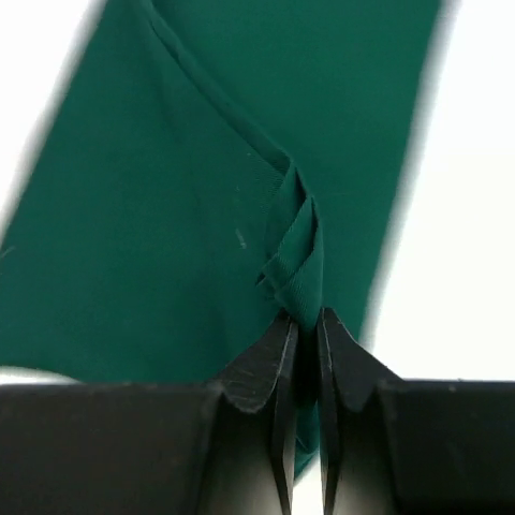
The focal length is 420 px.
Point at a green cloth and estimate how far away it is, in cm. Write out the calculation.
Pixel: (209, 192)
Endpoints: (44, 143), (387, 224)
Size in the image = √((387 − 44)² + (224 − 143)²) = 352 px
Physical size ≈ 20.5 cm
Distance = focal length × physical size ÷ size in the image = 420 × 20.5 ÷ 352 = 24.5 cm
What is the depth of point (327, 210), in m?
0.243
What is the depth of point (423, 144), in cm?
29.1
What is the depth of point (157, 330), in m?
0.233
